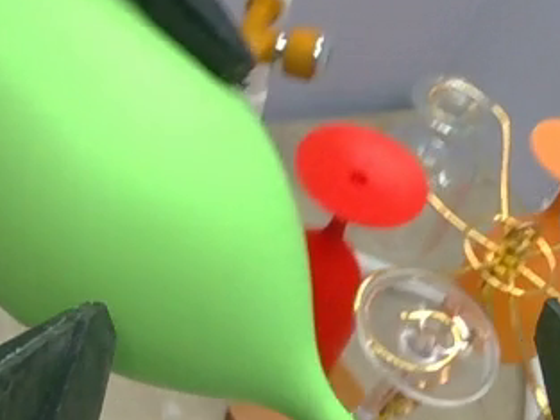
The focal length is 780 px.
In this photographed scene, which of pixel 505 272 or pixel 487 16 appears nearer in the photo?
pixel 505 272

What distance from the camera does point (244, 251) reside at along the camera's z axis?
0.565 feet

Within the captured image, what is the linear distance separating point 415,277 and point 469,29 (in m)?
0.735

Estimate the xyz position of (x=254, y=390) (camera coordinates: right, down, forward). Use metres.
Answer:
(-0.006, 0.043, 0.190)

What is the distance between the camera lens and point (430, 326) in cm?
36.2

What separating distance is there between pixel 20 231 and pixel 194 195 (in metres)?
0.037

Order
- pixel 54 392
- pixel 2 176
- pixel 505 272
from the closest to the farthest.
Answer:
pixel 54 392, pixel 2 176, pixel 505 272

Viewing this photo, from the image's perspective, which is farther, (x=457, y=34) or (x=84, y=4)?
(x=457, y=34)

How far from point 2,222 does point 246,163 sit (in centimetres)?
5.3

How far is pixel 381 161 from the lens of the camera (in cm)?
42.6

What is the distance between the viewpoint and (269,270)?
17.7cm

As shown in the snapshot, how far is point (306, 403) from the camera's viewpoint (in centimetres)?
19.2

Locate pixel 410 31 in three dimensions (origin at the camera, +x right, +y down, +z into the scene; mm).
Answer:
(170, -232, 987)

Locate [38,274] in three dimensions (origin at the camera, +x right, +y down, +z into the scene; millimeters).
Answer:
(-51, 13, 171)

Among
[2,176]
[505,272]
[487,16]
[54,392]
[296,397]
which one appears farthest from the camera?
[487,16]

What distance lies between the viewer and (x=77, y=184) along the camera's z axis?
16.3 cm

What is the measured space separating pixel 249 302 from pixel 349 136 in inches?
10.58

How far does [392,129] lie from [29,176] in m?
0.882

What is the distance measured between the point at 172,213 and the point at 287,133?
0.804 metres

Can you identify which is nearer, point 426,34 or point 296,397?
point 296,397

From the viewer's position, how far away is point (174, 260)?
0.549 ft

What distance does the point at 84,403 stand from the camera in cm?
13.3

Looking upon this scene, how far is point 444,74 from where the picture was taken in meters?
1.080
